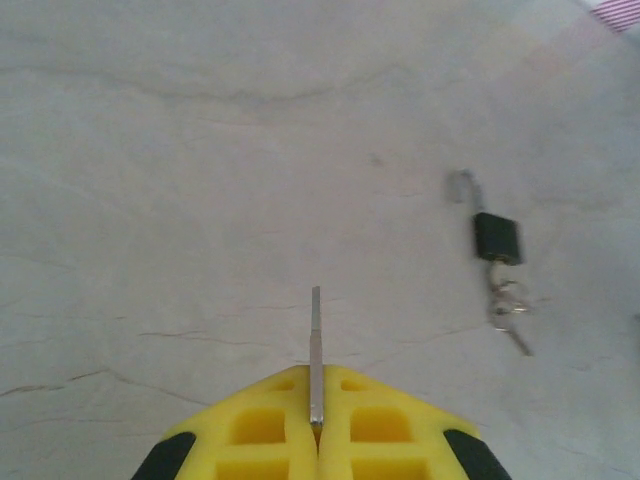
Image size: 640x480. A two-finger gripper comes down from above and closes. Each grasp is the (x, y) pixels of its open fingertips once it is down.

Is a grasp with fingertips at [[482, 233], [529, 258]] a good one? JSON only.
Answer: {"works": false, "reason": "finger_hits_object"}

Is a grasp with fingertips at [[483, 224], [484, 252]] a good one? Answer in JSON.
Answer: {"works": false, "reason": "too_narrow"}

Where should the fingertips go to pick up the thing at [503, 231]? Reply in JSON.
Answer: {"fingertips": [[493, 204], [495, 284]]}

